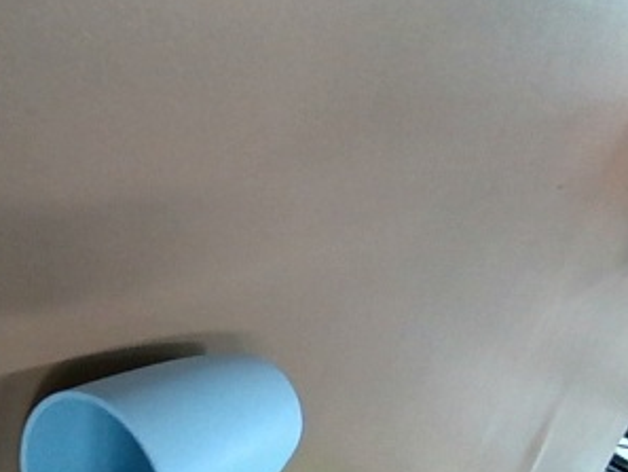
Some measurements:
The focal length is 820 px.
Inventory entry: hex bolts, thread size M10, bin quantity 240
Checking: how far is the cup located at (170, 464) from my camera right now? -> It's about 27.1 cm away.
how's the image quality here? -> The image is soft and a bit grainy, with little fine detail.
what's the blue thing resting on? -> It's resting on a plain brownish-tan surface.
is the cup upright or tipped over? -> The cup is tipped over on its side.
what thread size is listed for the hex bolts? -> The hex bolts are listed with thread size M10.
